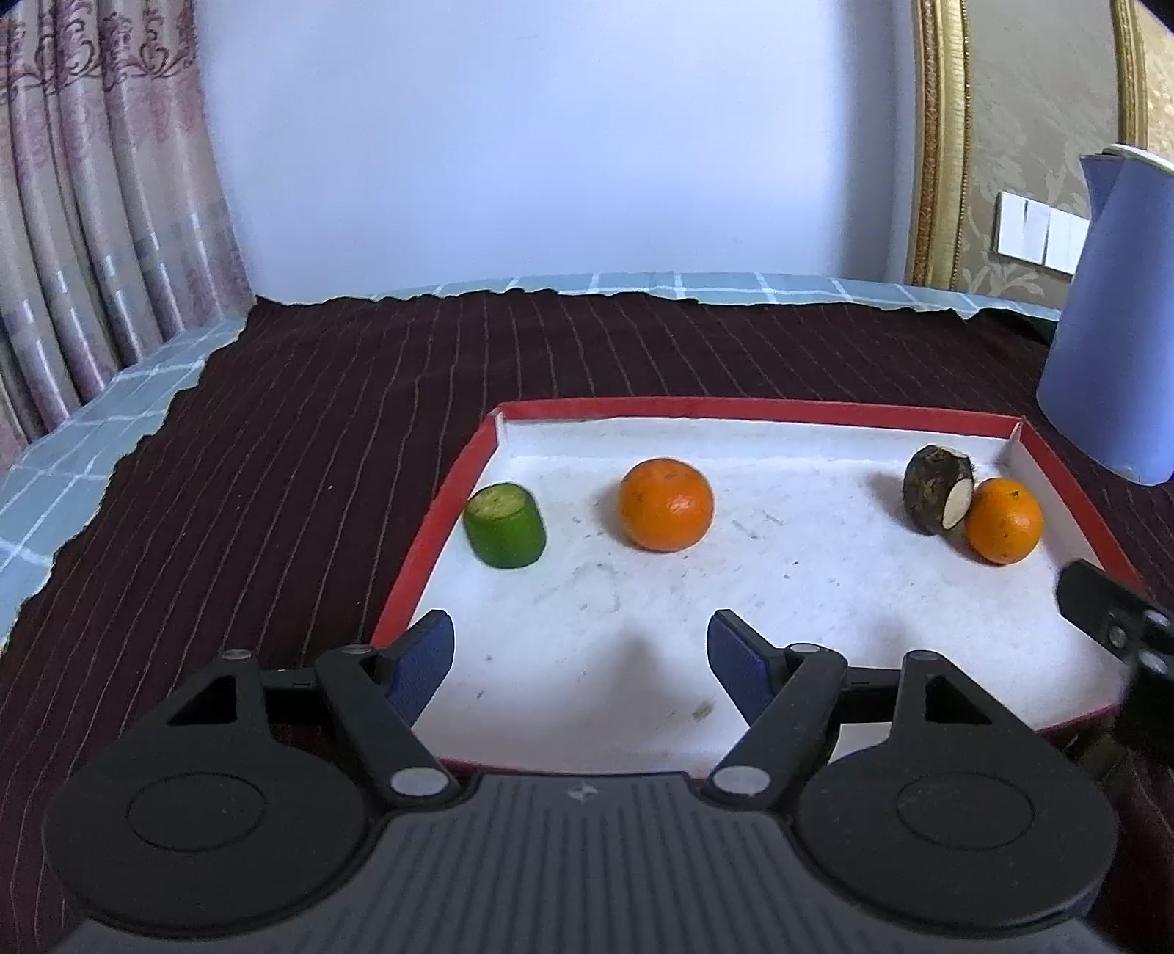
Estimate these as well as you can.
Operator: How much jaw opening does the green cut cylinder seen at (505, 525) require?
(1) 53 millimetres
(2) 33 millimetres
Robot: (2)
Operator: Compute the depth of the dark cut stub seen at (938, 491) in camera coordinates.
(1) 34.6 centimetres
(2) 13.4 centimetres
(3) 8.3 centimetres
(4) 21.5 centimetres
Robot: (4)
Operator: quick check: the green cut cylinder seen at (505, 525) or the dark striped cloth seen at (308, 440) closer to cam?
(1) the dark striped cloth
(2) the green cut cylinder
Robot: (2)
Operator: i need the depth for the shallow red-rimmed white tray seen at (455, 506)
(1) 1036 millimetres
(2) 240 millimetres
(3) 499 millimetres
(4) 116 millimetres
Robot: (2)
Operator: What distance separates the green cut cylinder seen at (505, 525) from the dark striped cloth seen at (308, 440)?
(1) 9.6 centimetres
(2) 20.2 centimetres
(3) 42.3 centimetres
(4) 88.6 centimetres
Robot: (2)
